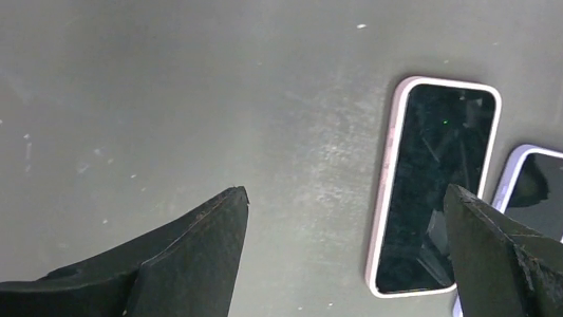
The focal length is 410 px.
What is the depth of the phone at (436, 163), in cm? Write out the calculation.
Physical size ≈ 15.1 cm
Endpoints: (415, 295), (450, 80)
Apparent size = sqrt((450 - 415)^2 + (295 - 80)^2) = 218 px
Distance = focal length * physical size / apparent size = 410 * 15.1 / 218 = 28.4 cm
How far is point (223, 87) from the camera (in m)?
0.222
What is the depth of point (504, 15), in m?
0.272
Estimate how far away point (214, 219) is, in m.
0.115
